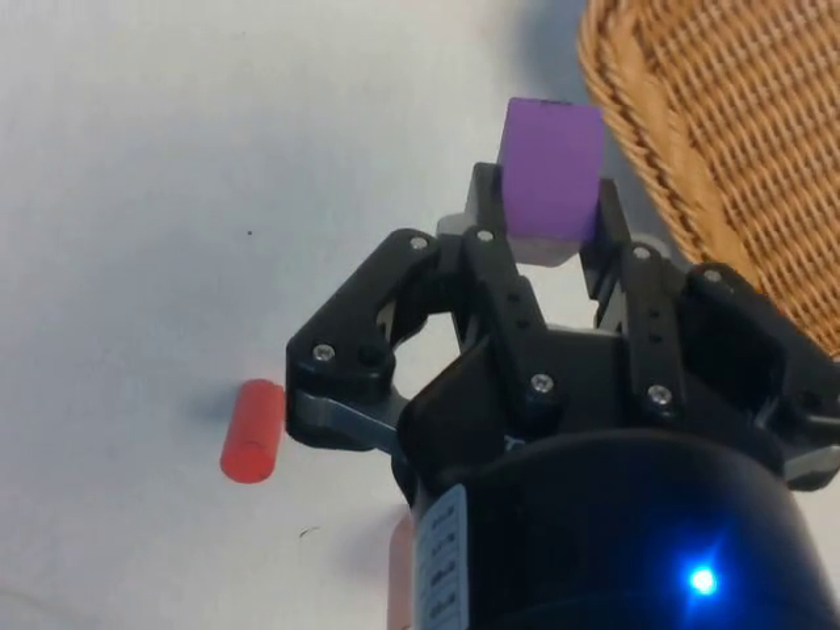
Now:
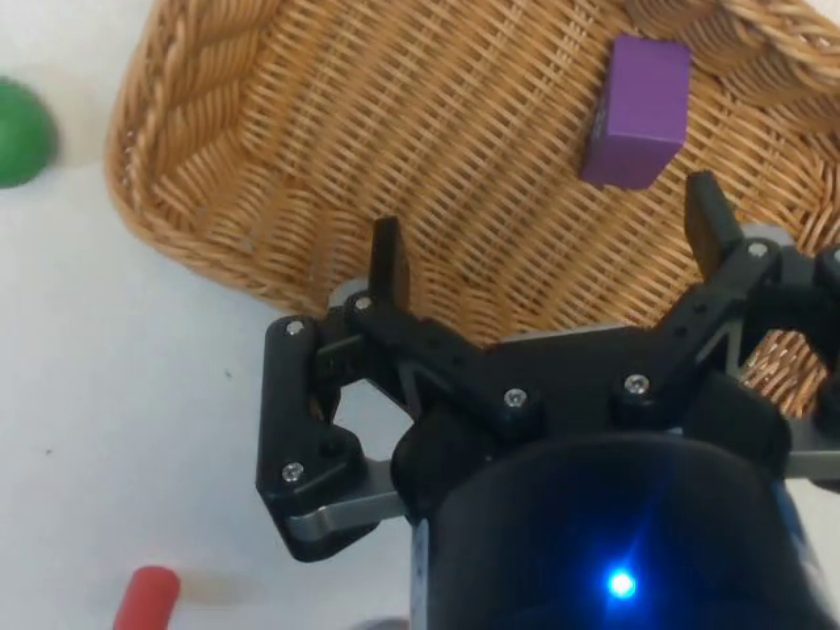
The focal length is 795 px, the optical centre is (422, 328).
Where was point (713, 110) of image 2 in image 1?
out of view
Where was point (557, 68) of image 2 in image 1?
out of view
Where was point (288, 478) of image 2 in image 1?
moved
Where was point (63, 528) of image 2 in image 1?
[212, 311]
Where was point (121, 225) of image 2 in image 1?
[475, 42]
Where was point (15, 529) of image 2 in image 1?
[162, 295]
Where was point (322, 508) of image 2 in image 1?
moved
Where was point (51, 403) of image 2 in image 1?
[291, 184]
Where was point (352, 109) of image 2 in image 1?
[743, 29]
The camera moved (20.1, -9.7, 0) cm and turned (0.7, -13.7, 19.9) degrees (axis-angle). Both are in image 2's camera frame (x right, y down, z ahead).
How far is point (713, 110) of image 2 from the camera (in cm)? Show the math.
In image 1: out of view, so can't triangulate
Depth by eye ≈ 33.1 cm
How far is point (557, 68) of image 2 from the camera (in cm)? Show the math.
In image 1: out of view, so can't triangulate
Depth by eye ≈ 32.4 cm
